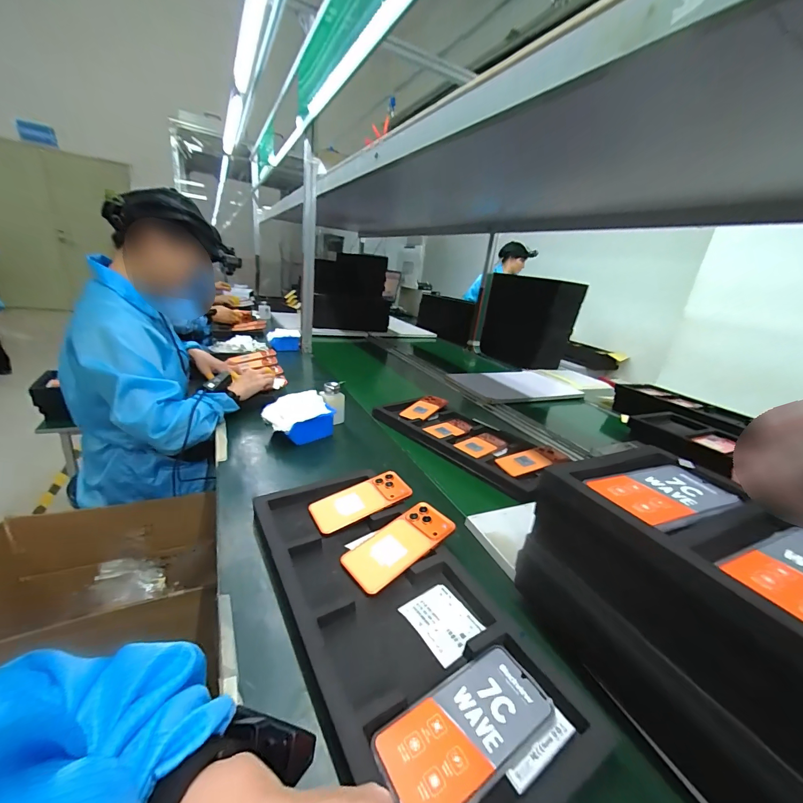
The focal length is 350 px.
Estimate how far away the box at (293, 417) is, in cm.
84.0
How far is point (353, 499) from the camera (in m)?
0.598
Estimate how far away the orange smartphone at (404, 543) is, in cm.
51.7
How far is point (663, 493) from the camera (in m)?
0.385
